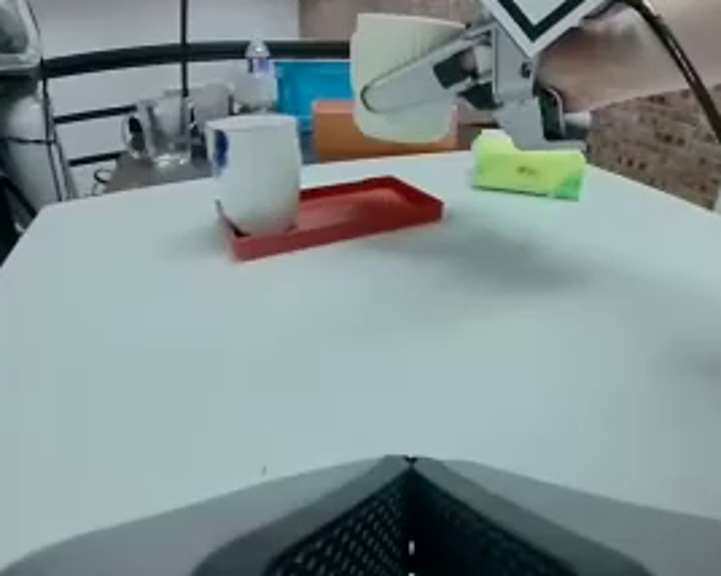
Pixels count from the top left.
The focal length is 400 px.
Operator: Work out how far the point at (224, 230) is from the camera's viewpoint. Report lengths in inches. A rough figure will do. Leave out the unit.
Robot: 14
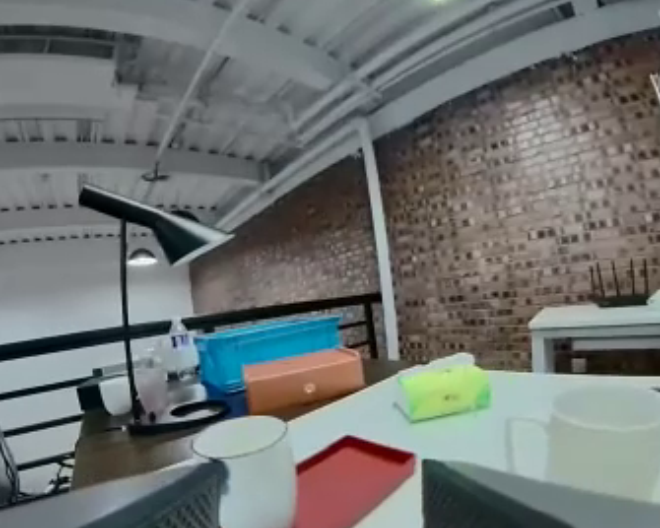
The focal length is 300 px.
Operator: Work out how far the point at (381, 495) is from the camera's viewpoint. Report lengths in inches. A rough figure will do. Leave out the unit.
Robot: 9
